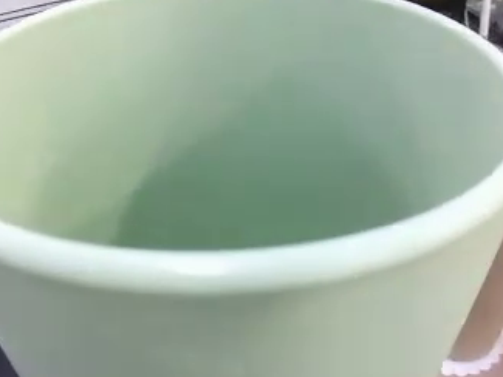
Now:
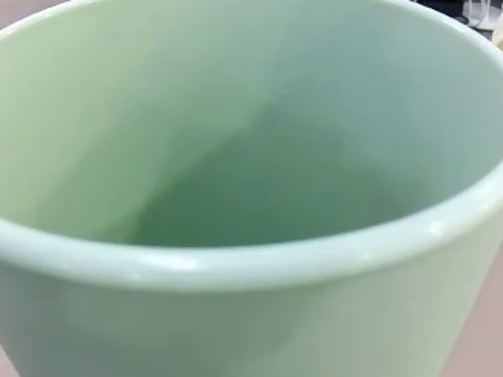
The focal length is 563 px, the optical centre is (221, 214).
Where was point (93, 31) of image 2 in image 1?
moved
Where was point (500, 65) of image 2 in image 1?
on the gripper
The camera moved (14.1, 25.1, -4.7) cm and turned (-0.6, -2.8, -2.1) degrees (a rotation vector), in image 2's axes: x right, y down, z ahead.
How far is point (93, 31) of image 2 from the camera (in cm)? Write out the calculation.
Same point in image 1: it moved, so can't triangulate
Depth by eye ~ 10.0 cm
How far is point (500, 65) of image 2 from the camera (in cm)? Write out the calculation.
Same point in image 1: it moves with the camera, so can't triangulate
Depth by eye ~ 7.3 cm
